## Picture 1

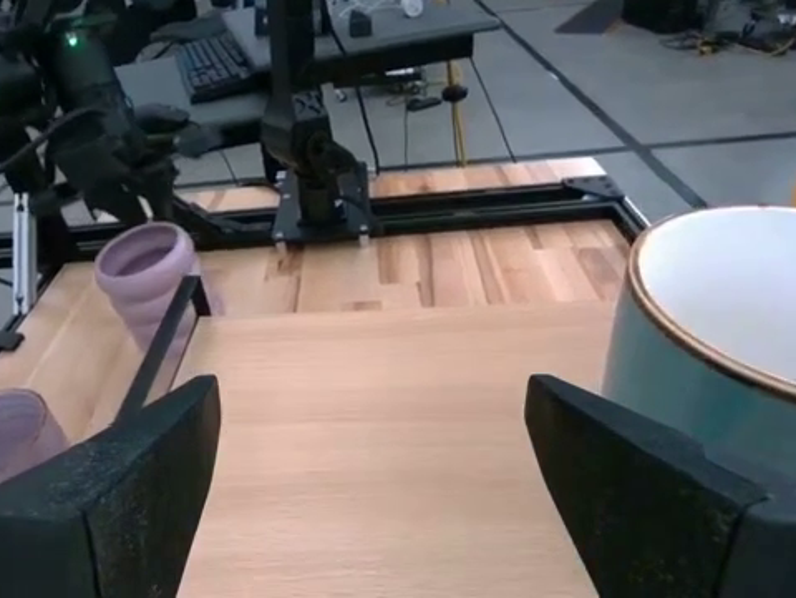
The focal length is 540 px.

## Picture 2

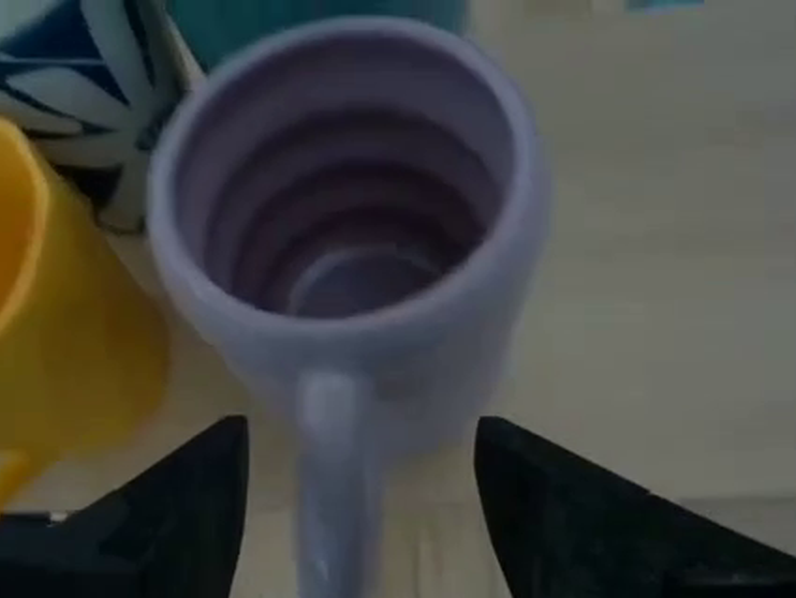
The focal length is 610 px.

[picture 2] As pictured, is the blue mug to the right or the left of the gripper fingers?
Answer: left
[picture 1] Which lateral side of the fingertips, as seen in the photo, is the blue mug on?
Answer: right
